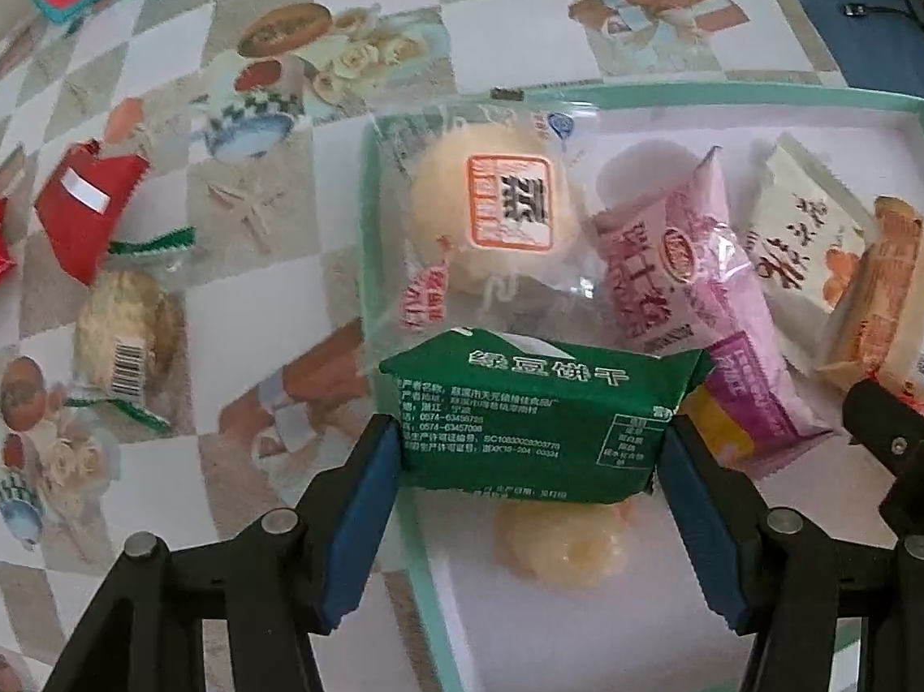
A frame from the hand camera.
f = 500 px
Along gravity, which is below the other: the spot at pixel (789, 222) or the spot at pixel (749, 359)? The spot at pixel (789, 222).
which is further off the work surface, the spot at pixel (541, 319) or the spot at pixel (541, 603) The spot at pixel (541, 319).
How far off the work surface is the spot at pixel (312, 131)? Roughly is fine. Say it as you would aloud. Zero inches.
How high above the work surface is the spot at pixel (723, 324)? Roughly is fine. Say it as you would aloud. Two inches.
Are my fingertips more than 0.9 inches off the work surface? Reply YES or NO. YES.
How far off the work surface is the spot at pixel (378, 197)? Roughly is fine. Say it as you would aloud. One inch.
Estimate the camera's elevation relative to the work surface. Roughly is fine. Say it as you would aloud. Seven inches.
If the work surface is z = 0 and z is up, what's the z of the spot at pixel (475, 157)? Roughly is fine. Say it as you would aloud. Two inches.
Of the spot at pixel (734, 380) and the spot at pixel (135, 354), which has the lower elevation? The spot at pixel (135, 354).
